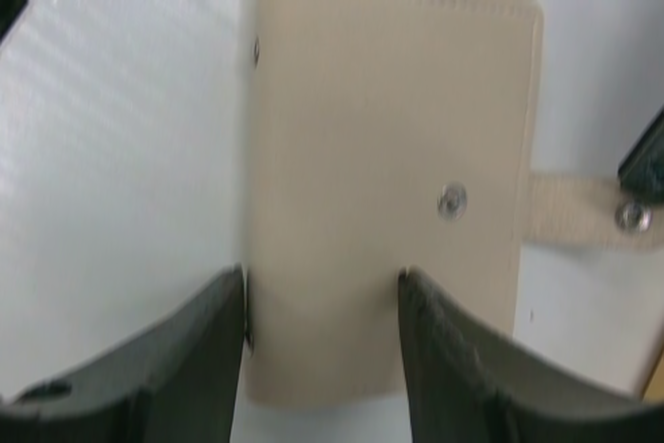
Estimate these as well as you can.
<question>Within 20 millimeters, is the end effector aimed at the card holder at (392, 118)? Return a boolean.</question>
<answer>false</answer>
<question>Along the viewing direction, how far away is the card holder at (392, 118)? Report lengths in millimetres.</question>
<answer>144 millimeters</answer>
